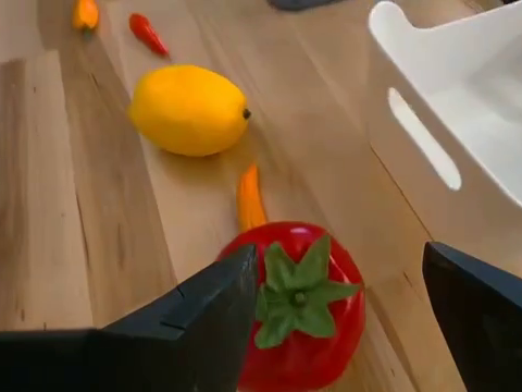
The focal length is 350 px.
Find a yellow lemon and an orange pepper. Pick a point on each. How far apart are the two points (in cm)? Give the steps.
Yellow lemon: pixel (188, 109), depth ≈ 19.5 cm
Orange pepper: pixel (84, 23), depth ≈ 28.2 cm
Offset across the image ≈ 14.8 cm
Depth offset = 28.2 − 19.5 = 8.7 cm
Total distance = √(offset across the image² + depth offset²) = √(14.8² + 8.7²) = 17.2 cm
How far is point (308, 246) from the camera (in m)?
0.128
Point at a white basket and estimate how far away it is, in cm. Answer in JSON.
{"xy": [485, 81], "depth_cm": 25.2}
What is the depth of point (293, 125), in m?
0.239
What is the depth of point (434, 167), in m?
0.160
